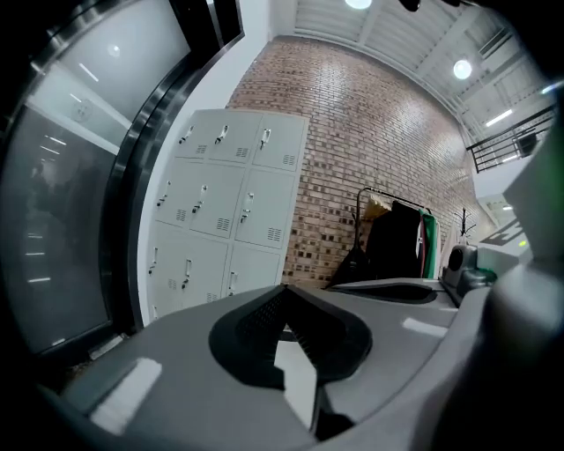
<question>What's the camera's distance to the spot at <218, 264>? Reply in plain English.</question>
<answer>I'd estimate 0.679 metres.</answer>
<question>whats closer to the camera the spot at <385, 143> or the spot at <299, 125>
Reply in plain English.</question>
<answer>The spot at <299, 125>, it seems.</answer>
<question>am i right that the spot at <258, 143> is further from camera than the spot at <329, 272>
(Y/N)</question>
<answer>N</answer>
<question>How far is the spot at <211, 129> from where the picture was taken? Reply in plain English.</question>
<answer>I'd say 0.734 metres.</answer>
